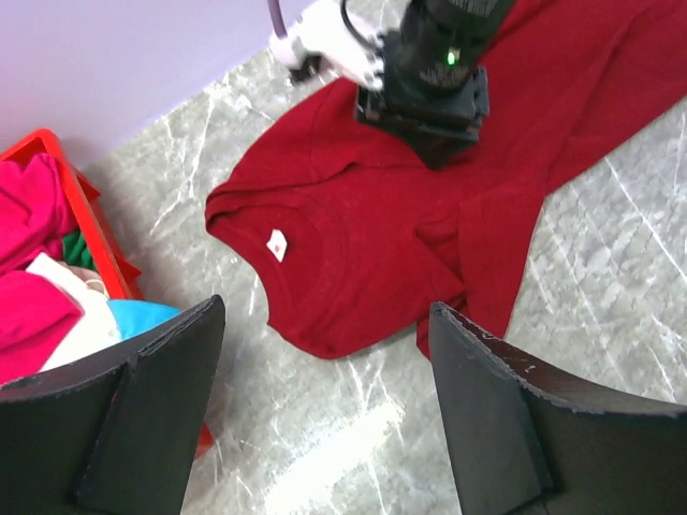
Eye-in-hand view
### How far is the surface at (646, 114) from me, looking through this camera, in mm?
399 millimeters

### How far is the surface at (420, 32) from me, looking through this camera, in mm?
266 millimeters

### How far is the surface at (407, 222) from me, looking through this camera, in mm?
410 millimeters

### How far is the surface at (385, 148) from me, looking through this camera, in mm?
446 millimeters

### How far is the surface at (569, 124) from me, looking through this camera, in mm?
399 millimeters

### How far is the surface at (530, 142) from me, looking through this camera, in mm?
406 millimeters

